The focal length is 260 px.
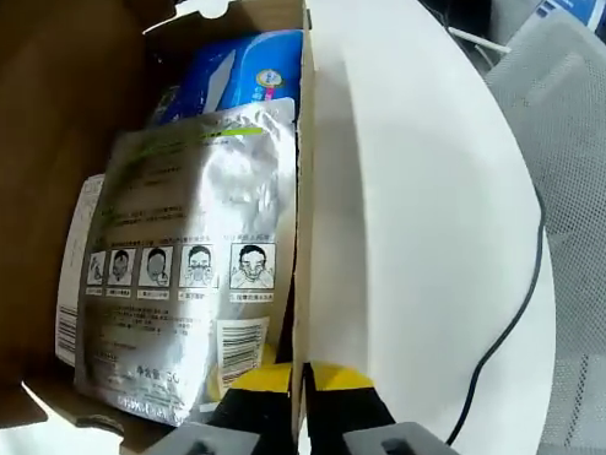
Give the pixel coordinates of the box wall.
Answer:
(303, 196)

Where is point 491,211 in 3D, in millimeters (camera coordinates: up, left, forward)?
(15, -142, 158)

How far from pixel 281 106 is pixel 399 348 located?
15.3cm

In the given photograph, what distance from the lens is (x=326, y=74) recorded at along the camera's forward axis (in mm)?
223

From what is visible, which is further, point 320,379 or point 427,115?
point 427,115

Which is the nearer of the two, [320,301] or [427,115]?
[320,301]

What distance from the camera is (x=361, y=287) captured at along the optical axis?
0.152 m

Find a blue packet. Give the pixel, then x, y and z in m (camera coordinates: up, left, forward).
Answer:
(243, 71), at (0.102, 0.038, 0.144)

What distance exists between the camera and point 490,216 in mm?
157

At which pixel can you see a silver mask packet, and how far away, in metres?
[189, 270], 0.094 metres

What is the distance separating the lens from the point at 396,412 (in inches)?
4.75

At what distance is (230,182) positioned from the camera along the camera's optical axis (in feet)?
0.359

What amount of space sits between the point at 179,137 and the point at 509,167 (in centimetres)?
25.2

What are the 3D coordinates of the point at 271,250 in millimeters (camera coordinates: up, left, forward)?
(-9, 12, 98)

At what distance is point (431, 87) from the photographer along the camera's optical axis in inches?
8.14

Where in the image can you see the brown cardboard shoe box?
(304, 136)

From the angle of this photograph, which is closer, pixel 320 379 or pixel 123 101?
pixel 320 379

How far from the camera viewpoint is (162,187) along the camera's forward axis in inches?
4.41

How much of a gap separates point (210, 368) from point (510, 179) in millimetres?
247

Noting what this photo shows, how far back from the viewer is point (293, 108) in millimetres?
126
